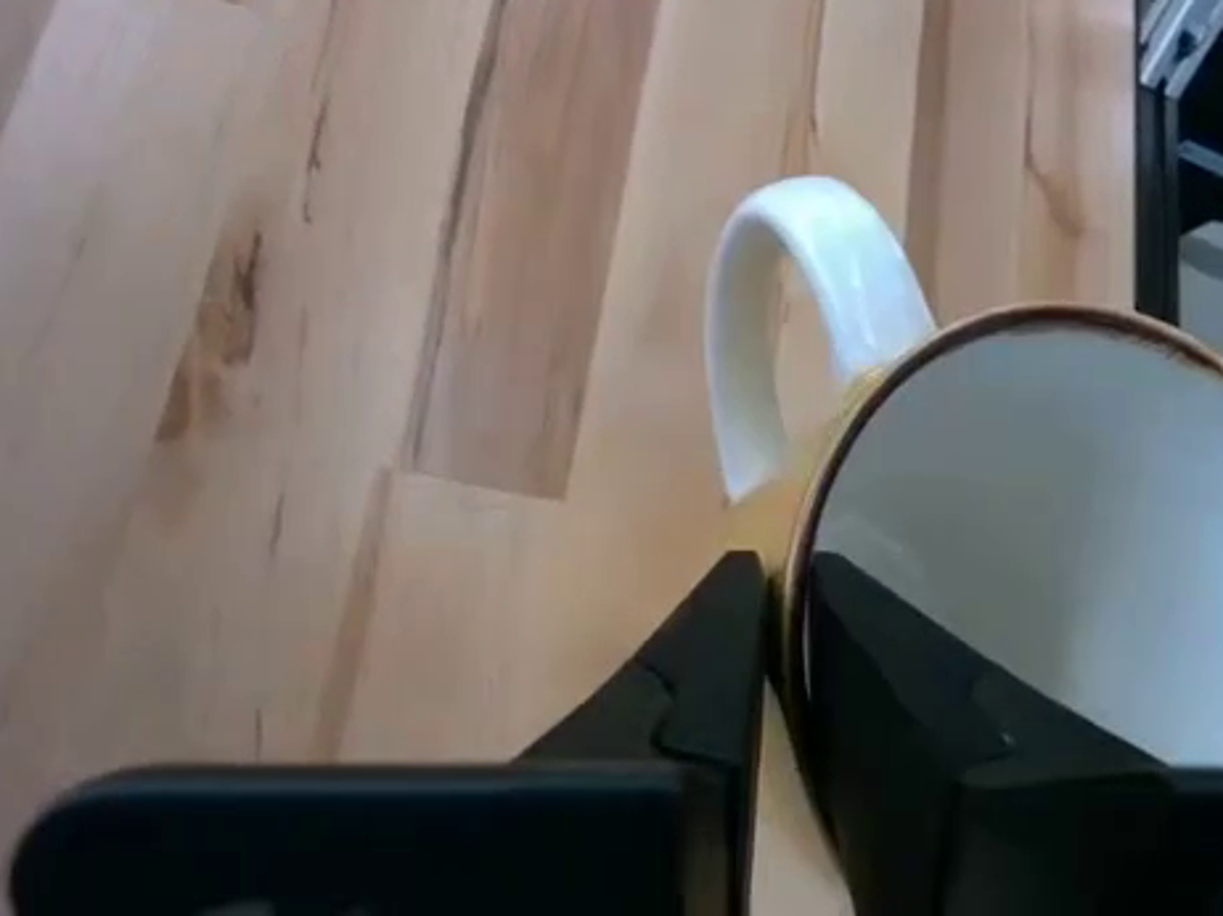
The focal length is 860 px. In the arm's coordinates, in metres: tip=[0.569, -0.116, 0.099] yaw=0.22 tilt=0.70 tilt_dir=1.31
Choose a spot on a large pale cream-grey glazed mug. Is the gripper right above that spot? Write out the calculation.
Large pale cream-grey glazed mug: pixel (1070, 602)
Spot straight below the gripper: (601, 633)
Offset right in the image ≈ 0.048 m
Offset up in the image ≈ 0.000 m
Image right, in the arm's axes = (cos(yaw), sin(yaw)) = (cos(0.22), sin(0.22)) = (0.976, 0.218)
Image up, in the arm's axes = (-sin(yaw), cos(yaw)) = (-0.218, 0.976)
Move = offset right × image right + offset up × image up = 0.048 × (0.976, 0.218) + 0.000 × (-0.218, 0.976) = (0.047, 0.010) m
Target = tip + move = (0.569, -0.116) + (0.047, 0.010) = (0.616, -0.106) m
Distance to move = √(0.047² + 0.010²) = 0.048 m
Lined up (within 0.02 m)? 0.048 ≥ 0.02, so no
